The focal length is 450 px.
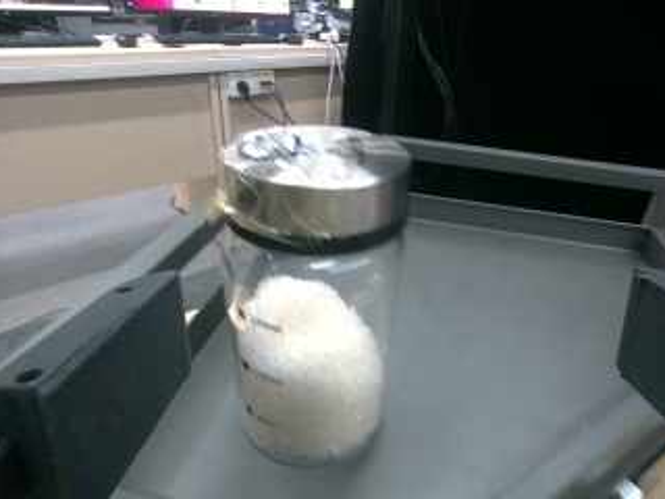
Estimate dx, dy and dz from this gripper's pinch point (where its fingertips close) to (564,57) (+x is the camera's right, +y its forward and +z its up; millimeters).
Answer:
(468, 796, 411)

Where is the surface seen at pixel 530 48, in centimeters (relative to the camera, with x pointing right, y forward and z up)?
(44.3, 97.2, 44.8)

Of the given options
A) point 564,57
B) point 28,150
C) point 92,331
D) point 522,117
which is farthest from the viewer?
point 28,150

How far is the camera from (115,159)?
1558 millimetres

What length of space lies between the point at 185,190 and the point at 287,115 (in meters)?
0.532

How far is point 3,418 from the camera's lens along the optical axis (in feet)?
0.190

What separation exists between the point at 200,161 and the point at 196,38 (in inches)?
18.05

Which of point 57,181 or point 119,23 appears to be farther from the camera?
point 119,23

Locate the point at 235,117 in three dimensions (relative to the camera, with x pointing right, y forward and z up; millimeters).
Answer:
(-369, 1774, 509)

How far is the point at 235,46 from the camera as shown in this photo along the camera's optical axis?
1733mm

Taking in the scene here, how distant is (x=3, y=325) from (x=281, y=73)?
129.3 cm

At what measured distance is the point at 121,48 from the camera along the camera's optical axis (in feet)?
5.227

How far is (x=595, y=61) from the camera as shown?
33.55 inches

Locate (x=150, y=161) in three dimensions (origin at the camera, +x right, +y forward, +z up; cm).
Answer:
(-63.3, 162.8, 30.9)

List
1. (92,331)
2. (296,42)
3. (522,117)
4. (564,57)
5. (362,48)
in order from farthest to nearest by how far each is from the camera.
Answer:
(296,42) → (362,48) → (522,117) → (564,57) → (92,331)

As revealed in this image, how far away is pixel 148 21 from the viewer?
1.892 meters

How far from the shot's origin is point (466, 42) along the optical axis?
1133 millimetres

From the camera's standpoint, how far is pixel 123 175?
159.1 centimetres

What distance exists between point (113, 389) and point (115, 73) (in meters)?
1.629

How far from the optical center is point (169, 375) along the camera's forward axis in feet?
0.289

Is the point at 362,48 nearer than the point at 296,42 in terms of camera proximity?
Yes

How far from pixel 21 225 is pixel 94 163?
2.412ft

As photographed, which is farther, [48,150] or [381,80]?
[48,150]

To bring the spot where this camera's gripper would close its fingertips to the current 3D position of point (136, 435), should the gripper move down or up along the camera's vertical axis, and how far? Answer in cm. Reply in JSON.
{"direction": "down", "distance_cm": 2.3}

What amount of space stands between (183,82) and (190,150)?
0.239m

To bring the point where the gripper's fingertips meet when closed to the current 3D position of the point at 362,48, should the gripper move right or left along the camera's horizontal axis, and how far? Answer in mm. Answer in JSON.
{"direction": "right", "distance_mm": 69}

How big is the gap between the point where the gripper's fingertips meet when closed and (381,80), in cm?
128.0
